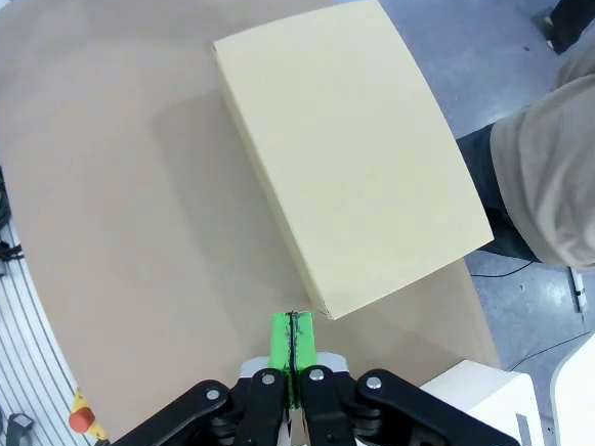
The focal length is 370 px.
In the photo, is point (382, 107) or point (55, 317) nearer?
point (382, 107)

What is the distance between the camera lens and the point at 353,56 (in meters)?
0.396

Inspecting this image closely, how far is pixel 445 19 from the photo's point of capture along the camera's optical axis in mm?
1614

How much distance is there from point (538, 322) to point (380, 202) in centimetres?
153.0

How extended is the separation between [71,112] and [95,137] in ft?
0.227

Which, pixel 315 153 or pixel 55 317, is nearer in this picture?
pixel 315 153

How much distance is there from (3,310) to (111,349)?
0.339 m

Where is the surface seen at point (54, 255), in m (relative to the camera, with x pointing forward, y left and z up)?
(0.453, 0.349, -0.043)

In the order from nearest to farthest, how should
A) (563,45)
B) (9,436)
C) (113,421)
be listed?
(113,421) < (9,436) < (563,45)

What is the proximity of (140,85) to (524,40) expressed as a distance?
6.968ft

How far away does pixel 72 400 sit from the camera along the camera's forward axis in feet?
1.800

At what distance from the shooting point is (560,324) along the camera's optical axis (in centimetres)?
143.1

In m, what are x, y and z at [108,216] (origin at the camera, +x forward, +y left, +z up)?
(0.468, 0.262, 0.011)

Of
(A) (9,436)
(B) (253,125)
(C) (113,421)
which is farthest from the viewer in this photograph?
(A) (9,436)

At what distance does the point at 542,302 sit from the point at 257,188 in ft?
5.133

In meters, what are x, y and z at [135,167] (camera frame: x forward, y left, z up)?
(0.479, 0.224, 0.079)

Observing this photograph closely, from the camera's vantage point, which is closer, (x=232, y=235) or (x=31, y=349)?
(x=232, y=235)

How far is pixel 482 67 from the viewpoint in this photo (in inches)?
63.05

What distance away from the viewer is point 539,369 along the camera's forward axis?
1.392m

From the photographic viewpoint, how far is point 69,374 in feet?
1.822

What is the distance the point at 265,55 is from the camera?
0.388 metres

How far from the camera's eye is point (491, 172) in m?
0.678

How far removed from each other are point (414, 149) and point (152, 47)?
41.5 centimetres
